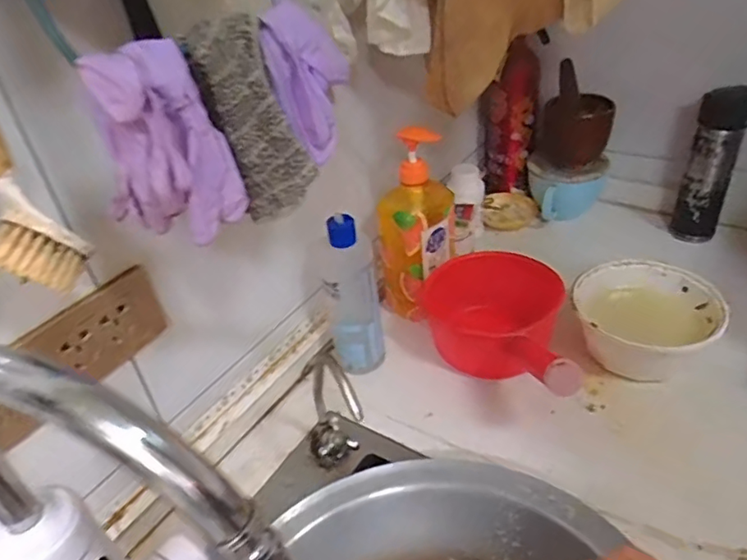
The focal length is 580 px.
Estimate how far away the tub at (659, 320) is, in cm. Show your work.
Endpoints: (574, 308), (729, 308)
Physical size ≈ 19.1 cm
Apparent size = 729 - 574 = 155 px
Depth = focal length * physical size / apparent size = 580 * 19.1 / 155 = 71.5 cm
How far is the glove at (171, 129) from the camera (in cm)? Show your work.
Endpoints: (140, 40), (199, 243)
Physical size ≈ 13.0 cm
Apparent size = sqrt((199 - 140)^2 + (243 - 40)^2) = 211 px
Depth = focal length * physical size / apparent size = 580 * 13.0 / 211 = 35.7 cm
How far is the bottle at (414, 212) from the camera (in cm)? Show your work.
Endpoints: (416, 126), (414, 320)
Physical size ≈ 25.1 cm
Apparent size = sqrt((416 - 414)^2 + (320 - 126)^2) = 194 px
Depth = focal length * physical size / apparent size = 580 * 25.1 / 194 = 75.0 cm
